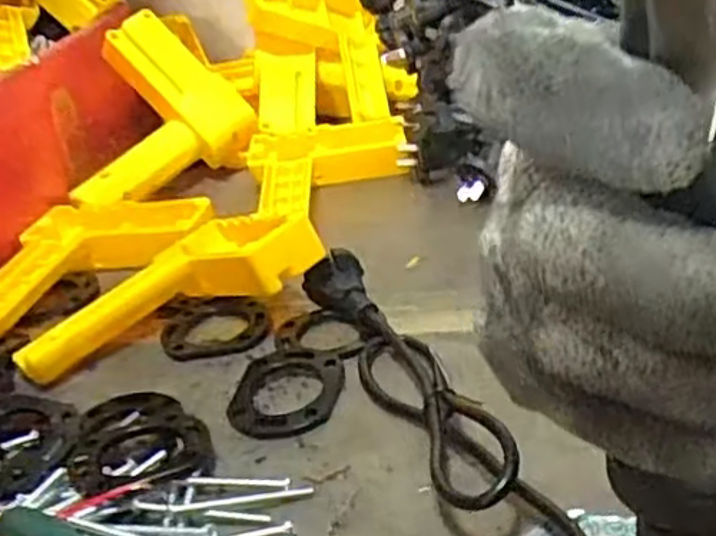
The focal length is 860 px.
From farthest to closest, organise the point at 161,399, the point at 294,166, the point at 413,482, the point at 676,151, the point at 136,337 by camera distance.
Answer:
the point at 294,166, the point at 136,337, the point at 161,399, the point at 413,482, the point at 676,151

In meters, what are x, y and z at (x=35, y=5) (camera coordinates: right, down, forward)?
(-0.230, -0.187, 0.684)

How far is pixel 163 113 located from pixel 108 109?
0.040 m

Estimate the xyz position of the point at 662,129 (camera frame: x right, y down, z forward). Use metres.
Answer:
(0.048, -0.021, 0.133)

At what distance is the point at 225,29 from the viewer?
0.814 m

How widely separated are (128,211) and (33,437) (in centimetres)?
22.1

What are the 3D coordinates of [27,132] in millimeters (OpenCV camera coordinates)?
(-207, -83, 593)

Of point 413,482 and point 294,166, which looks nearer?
point 413,482

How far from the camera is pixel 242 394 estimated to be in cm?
41.5

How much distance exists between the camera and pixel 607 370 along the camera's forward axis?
15.0cm

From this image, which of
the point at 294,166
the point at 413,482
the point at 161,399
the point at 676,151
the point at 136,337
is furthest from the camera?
the point at 294,166

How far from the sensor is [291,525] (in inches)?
13.15

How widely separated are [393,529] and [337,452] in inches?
2.11

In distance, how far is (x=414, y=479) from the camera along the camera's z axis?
1.145 ft

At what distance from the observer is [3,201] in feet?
1.886

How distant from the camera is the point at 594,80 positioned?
0.136m

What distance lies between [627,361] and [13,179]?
0.511m

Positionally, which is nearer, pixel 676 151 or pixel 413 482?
pixel 676 151

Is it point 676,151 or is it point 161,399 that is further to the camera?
point 161,399

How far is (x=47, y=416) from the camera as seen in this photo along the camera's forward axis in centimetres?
40.9

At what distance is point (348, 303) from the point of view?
454mm

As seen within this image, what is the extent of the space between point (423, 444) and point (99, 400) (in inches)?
6.70

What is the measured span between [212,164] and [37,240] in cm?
15.5
